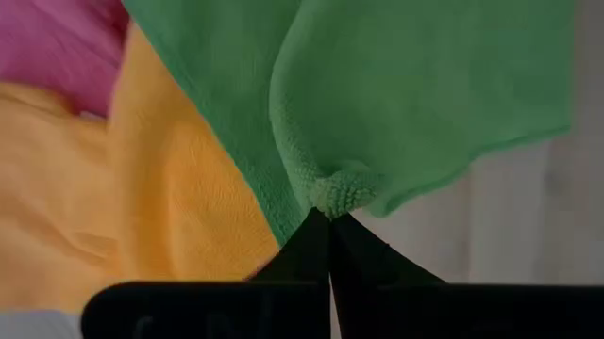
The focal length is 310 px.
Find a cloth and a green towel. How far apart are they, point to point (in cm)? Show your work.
Cloth: at (61, 34), depth: about 15.0 cm
Green towel: at (355, 93), depth: about 14.9 cm
Difference in the image plane: about 14.8 cm
Depth difference = 15.0 - 14.9 = 0.1 cm
Distance = sqrt(difference in the image plane^2 + depth difference^2) = sqrt(14.8^2 + 0.1^2) = 14.8 cm
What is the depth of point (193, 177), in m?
0.165
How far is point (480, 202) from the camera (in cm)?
19.8
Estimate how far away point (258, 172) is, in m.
0.146
